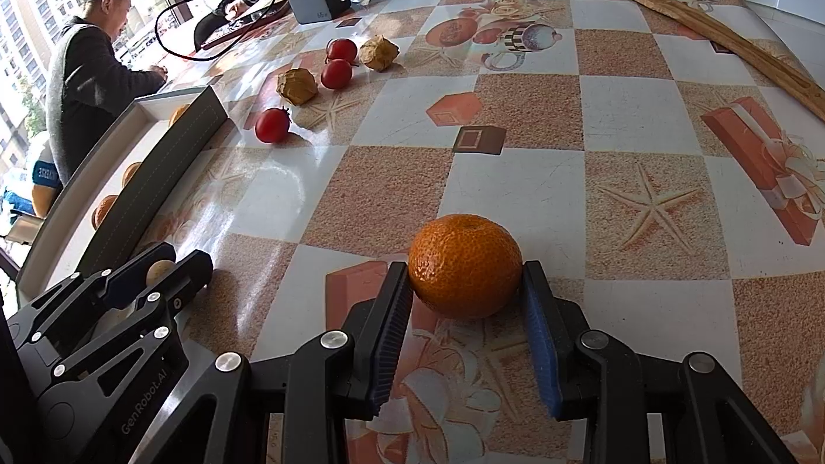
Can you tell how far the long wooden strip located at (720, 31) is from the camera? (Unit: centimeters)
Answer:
Around 21.3 centimeters.
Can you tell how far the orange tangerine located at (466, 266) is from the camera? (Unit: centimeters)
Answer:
Around 10.1 centimeters.
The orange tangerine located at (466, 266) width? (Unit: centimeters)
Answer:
Around 3.6 centimeters.
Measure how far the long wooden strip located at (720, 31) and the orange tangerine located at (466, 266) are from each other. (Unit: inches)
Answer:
Around 10.5 inches.
